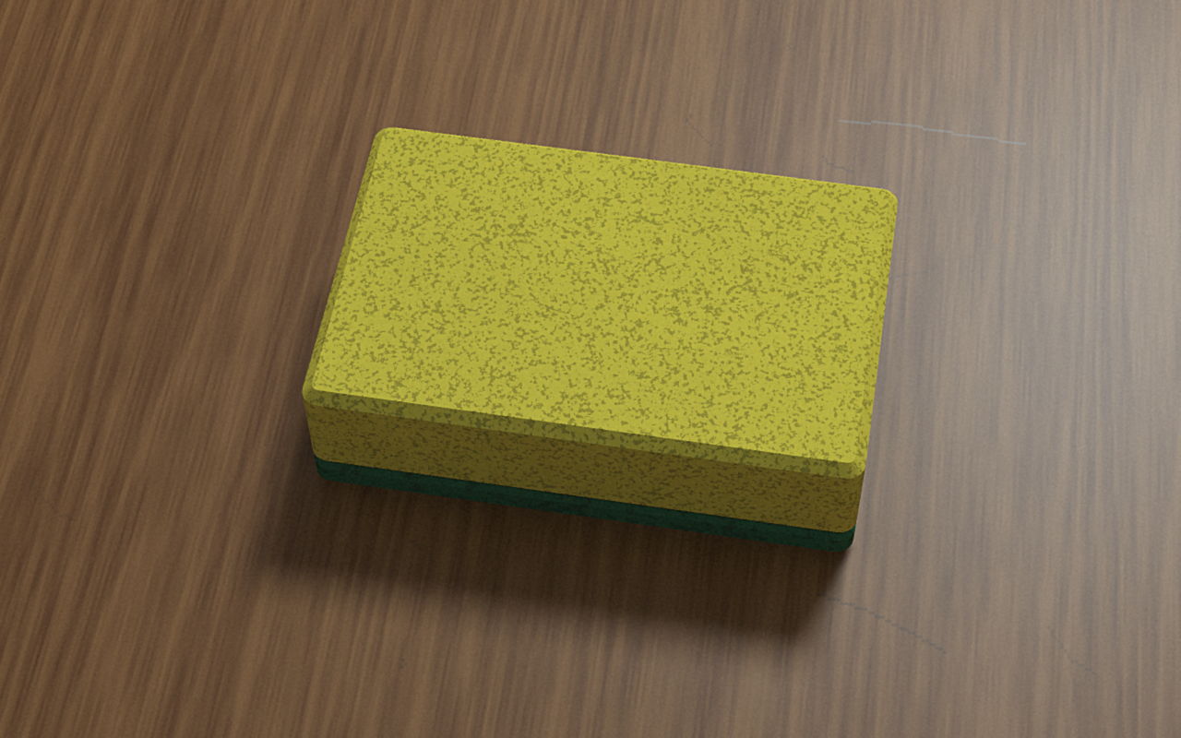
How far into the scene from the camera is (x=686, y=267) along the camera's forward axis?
44.7cm

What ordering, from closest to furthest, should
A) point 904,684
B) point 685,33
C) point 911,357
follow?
point 904,684 < point 911,357 < point 685,33

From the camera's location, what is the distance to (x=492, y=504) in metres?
0.451

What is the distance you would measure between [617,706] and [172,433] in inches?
4.06

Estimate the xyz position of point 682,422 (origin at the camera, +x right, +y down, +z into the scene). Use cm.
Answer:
(1.6, 1.0, 42.7)

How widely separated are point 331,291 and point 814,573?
0.104 meters

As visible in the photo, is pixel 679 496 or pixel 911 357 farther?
pixel 911 357

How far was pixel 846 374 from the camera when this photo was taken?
43.3cm

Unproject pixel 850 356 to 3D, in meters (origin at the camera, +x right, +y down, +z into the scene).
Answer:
(0.047, -0.002, 0.435)

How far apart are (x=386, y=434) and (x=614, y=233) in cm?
5.8

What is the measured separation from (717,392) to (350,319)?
0.226 feet

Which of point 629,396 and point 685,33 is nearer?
point 629,396

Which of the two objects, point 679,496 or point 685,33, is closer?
point 679,496

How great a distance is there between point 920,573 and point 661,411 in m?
0.058

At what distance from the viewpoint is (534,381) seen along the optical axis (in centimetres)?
43.3

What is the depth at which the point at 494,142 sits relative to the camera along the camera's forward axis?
465 millimetres

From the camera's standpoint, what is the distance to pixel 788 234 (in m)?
0.451

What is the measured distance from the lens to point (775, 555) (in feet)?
1.458

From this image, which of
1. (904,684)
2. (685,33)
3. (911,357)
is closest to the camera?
(904,684)

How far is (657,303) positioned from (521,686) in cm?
7.4

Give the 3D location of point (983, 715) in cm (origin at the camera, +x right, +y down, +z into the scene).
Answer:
(7.0, 6.1, 42.5)

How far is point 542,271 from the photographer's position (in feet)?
1.466

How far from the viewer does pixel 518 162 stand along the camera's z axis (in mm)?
462
